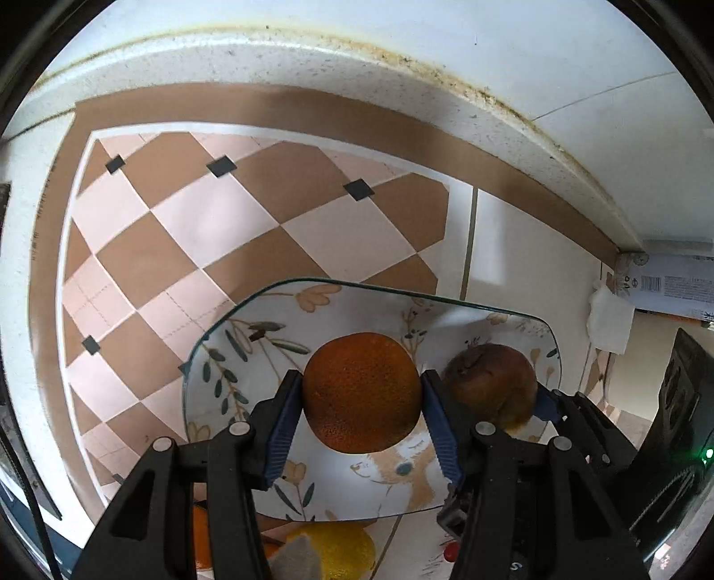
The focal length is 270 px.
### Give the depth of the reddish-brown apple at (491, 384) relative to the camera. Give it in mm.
122 mm

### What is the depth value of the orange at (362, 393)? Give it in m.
0.096 m

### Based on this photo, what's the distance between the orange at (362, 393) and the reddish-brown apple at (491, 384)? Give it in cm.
7.1 cm

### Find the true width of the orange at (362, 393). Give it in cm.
4.7 cm

